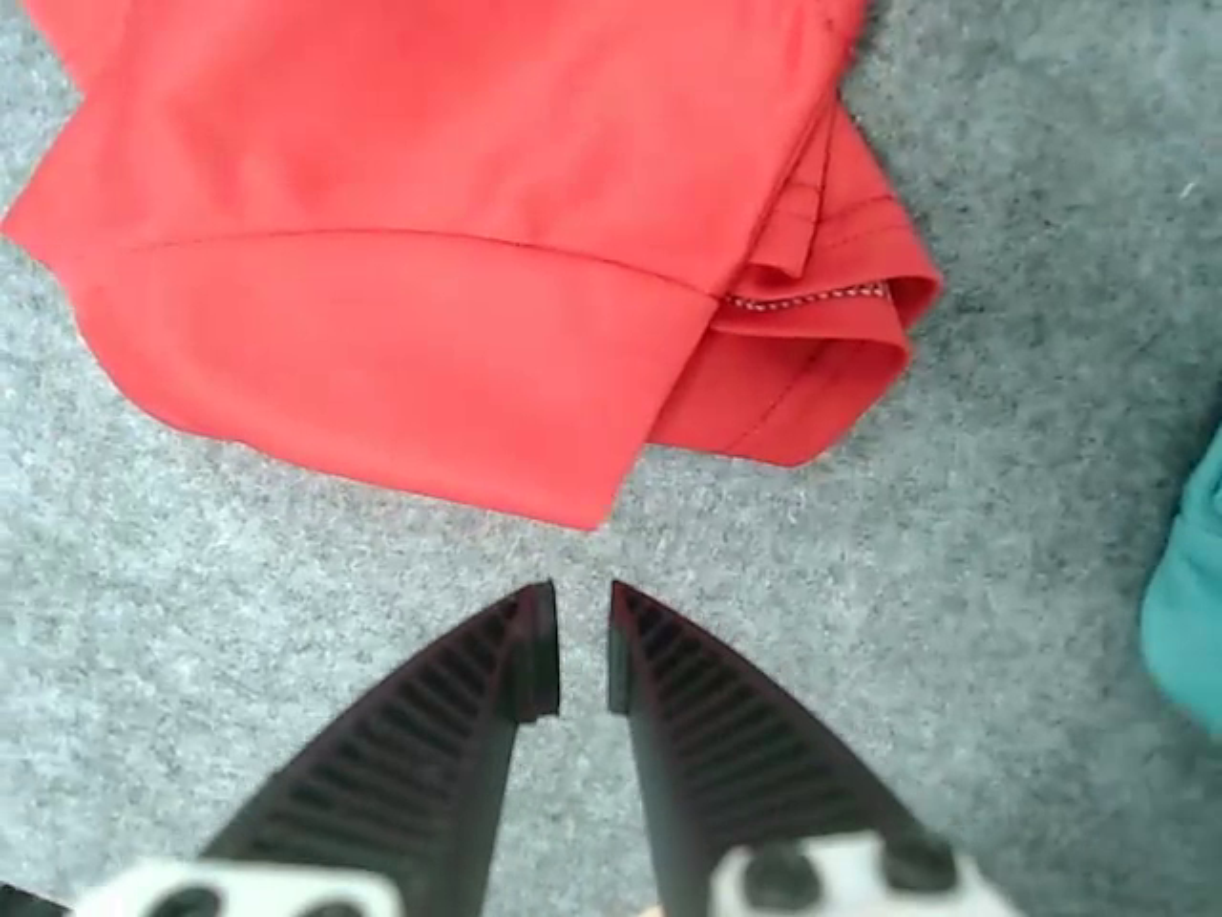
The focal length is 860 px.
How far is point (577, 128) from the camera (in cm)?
16.9
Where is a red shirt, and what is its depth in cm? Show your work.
Location: (476, 249)
Endpoints: (46, 264), (930, 264)
Size in pixels = 930 - 46 = 884 px
Actual size: about 17.9 cm
Depth = focal length * actual size / size in pixels = 860 * 17.9 / 884 = 17.4 cm
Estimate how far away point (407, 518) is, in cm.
21.1
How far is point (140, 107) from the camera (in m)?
0.162
